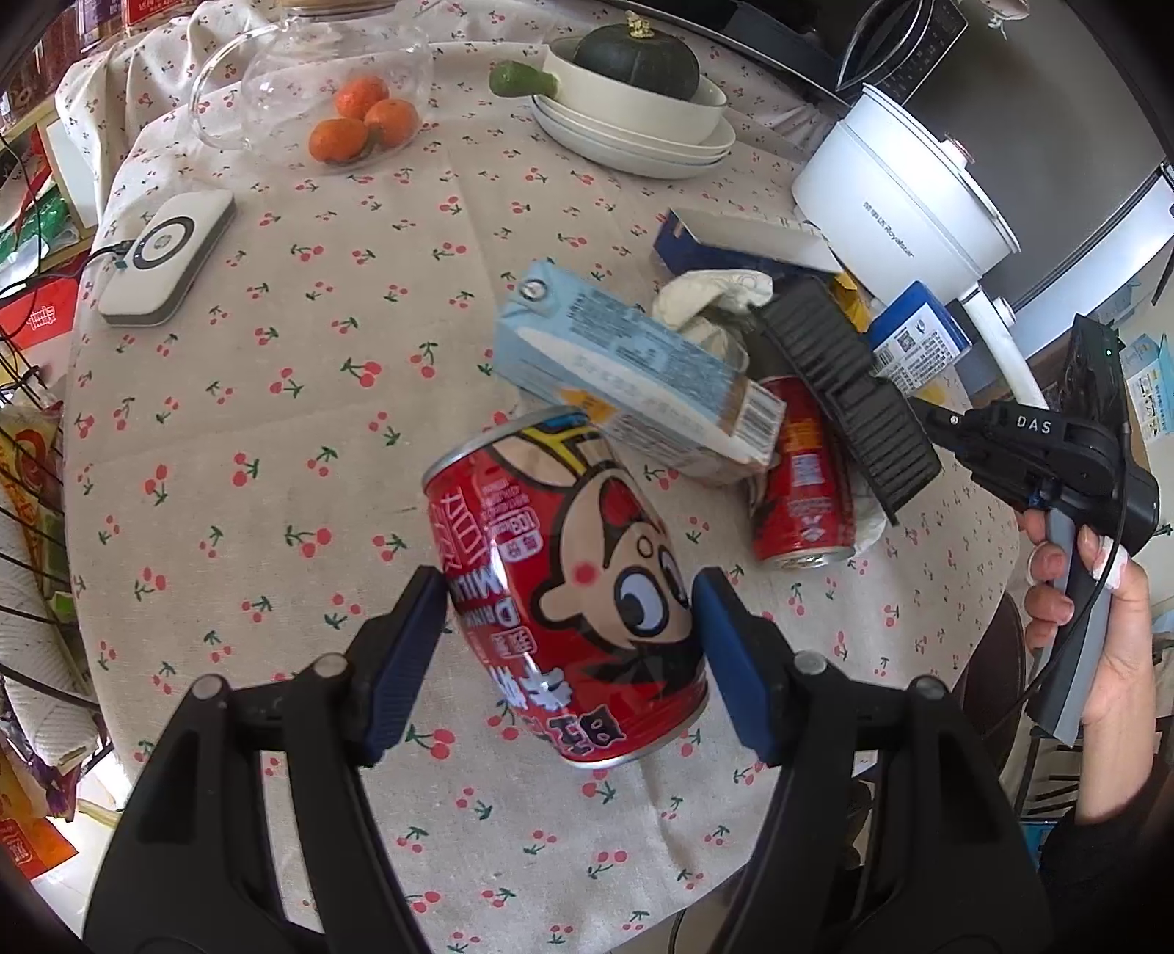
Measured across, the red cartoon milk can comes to 5.7 cm.
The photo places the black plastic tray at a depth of 18.2 cm.
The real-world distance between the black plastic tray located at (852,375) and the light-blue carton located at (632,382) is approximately 11.5 cm.
